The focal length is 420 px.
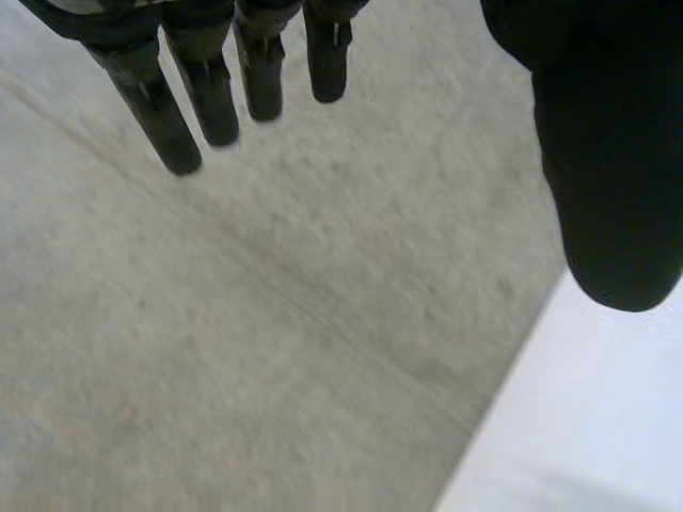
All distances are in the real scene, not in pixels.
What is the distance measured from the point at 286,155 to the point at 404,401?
412 mm

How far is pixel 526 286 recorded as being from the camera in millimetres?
676

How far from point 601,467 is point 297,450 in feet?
1.16

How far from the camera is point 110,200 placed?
59.5cm

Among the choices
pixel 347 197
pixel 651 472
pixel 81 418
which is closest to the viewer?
pixel 651 472

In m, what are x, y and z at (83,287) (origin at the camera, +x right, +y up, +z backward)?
(-0.349, -0.038, -0.561)

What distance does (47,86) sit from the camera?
24.36 inches

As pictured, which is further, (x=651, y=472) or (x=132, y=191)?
(x=132, y=191)

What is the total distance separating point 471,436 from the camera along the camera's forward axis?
1.978 feet

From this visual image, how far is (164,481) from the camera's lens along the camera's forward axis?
52.4cm

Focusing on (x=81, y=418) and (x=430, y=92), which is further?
(x=430, y=92)

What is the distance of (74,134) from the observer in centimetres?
60.8

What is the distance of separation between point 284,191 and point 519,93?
477 mm

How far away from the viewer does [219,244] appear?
0.61 metres

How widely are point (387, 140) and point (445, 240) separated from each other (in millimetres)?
192

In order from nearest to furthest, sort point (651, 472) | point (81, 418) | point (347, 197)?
1. point (651, 472)
2. point (81, 418)
3. point (347, 197)

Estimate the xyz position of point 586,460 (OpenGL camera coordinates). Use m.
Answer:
(0.232, -0.192, -0.395)

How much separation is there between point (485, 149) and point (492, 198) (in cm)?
9.1

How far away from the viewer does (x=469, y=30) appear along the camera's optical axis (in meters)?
0.78

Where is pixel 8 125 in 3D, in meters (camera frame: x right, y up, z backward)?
(-0.480, 0.193, -0.596)

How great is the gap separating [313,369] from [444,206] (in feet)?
1.09

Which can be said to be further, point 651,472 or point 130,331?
point 130,331

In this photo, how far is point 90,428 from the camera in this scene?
523mm
